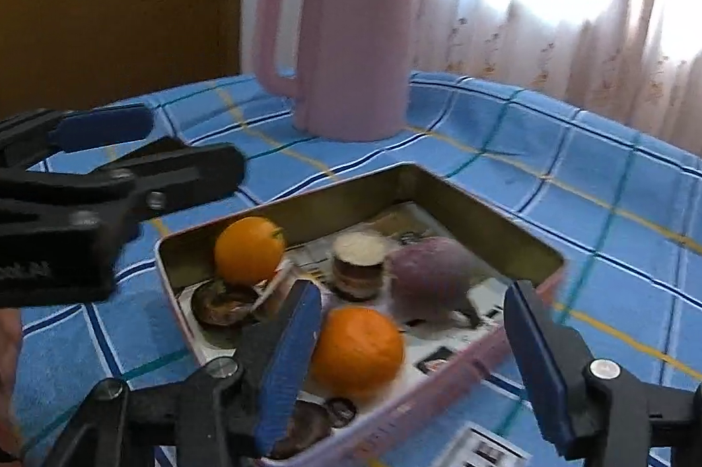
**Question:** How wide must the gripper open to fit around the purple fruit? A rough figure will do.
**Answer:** Approximately 4 cm.

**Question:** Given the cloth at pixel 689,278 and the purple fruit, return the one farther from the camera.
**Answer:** The farther one is the cloth.

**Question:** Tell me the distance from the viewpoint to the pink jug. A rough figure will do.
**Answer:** Looks like 42 cm.

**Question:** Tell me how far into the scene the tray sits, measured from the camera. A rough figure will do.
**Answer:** Estimated at 32 cm.

